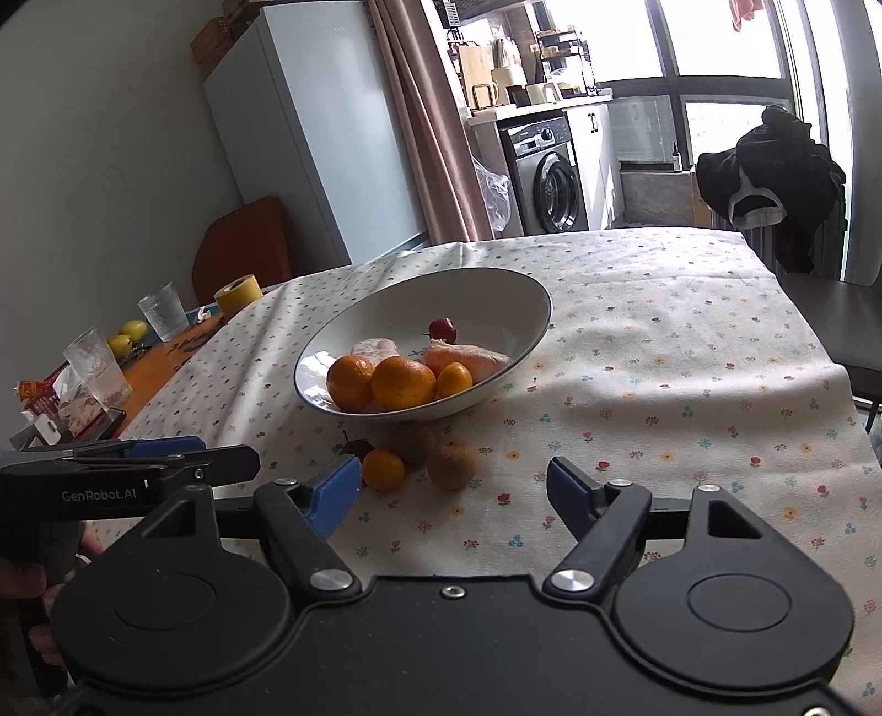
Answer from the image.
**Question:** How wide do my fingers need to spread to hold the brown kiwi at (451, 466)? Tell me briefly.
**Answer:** Something like 27 millimetres.

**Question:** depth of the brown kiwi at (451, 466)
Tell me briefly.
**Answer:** 213 millimetres from the camera.

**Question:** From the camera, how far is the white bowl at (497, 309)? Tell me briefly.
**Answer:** About 344 millimetres from the camera.

